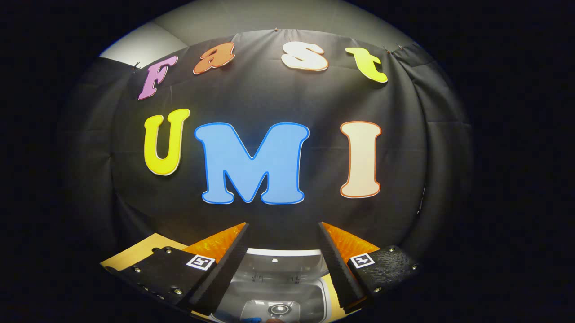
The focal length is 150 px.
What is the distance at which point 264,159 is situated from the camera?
16.27 inches

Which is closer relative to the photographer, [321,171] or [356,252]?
[356,252]

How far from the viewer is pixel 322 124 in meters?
0.409

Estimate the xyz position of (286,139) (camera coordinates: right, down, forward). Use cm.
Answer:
(0.5, -8.5, 40.9)

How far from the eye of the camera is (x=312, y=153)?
416 mm

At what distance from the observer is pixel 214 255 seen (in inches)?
2.89

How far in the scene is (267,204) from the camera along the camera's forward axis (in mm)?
429

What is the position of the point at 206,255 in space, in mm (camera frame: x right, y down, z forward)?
(-55, 73, 71)

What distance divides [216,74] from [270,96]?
0.255 m

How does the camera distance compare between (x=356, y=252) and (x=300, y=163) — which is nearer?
(x=356, y=252)

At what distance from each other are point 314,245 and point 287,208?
213mm

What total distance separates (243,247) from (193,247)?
0.175 feet

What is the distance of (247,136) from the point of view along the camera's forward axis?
1.344 feet

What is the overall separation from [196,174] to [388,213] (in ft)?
2.466

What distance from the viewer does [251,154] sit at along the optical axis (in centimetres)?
41.5

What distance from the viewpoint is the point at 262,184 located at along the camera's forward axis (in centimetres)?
42.0

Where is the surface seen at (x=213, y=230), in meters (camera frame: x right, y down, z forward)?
(-0.272, 0.283, 0.445)

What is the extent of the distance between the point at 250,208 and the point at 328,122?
39.0 cm

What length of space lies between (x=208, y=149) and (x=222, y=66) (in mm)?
374

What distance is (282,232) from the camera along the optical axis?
0.442 metres
